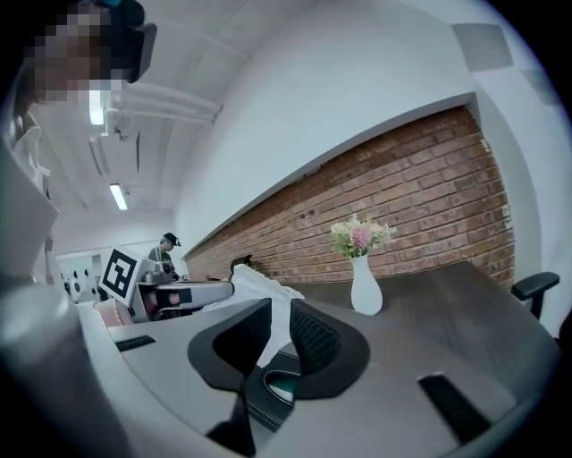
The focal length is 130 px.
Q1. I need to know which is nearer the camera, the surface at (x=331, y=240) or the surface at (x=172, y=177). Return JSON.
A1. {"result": "surface at (x=331, y=240)"}

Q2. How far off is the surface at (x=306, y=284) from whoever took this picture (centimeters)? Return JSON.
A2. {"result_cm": 85.6}

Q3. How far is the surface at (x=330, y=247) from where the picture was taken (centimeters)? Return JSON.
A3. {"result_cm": 76.1}

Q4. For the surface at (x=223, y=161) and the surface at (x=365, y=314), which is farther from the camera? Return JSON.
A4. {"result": "surface at (x=223, y=161)"}

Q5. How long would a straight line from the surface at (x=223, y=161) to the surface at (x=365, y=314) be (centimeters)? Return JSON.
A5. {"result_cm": 154.1}

